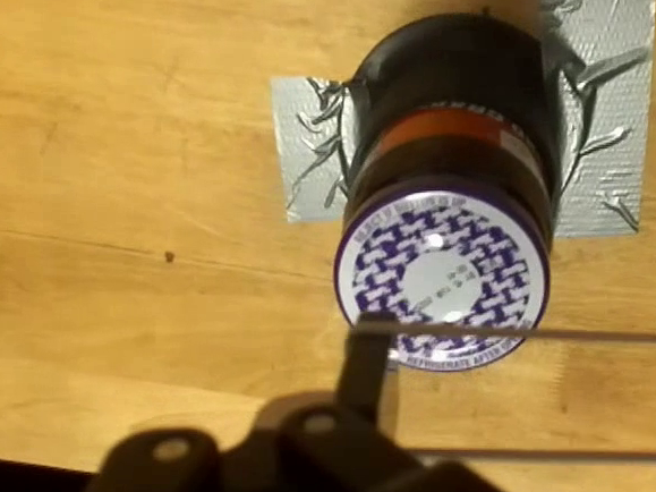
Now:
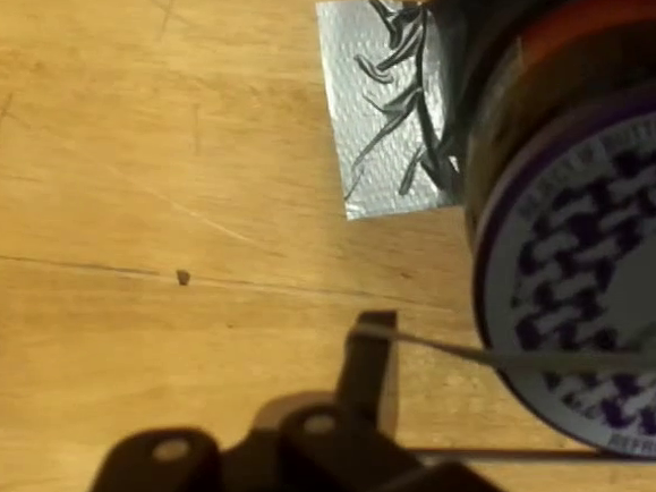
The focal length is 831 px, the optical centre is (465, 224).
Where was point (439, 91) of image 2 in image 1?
[352, 140]
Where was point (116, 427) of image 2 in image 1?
[115, 365]
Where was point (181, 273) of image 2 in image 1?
[168, 254]
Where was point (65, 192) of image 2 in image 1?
[88, 193]
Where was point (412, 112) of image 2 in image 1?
[334, 153]
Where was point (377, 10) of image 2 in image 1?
[312, 85]
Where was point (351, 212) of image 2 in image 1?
[290, 217]
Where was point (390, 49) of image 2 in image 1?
[320, 111]
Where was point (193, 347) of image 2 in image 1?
[174, 306]
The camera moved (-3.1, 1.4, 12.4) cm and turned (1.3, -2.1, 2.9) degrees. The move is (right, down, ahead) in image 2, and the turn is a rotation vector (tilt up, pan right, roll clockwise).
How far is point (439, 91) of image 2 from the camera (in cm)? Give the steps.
Same point in image 1: (352, 140)
Lens distortion: small
Without the rotation = (352, 140) rotated by (-1.3, 2.1, -2.9) degrees = (379, 164)
Parallax in y = 164 - 91 = 73 px
Pixels from centre = 164 - 224 = -60 px
Depth = (focal length × move down - pixels from centre × move ahead) / parallax = (831 × 1.4 - (-60) × 12.4) / 73 = (1163.4 - (-744)) / 73 = 1907.4 / 73 = 26.1 cm
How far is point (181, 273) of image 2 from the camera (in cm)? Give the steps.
Same point in image 1: (168, 254)
Lens distortion: small
Without the rotation = (168, 254) rotated by (-1.3, 2.1, -2.9) degrees = (204, 286)
Parallax in x = 204 - 181 = 23 px
Pixels from centre = 204 - 465 = -261 px
Depth = (focal length × move right - pixels from centre × move ahead) / parallax = (831 × (-3.1) - (-261) × 12.4) / 23 = (-2576.1 - (-3236.4)) / 23 = 660.3 / 23 = 28.7 cm
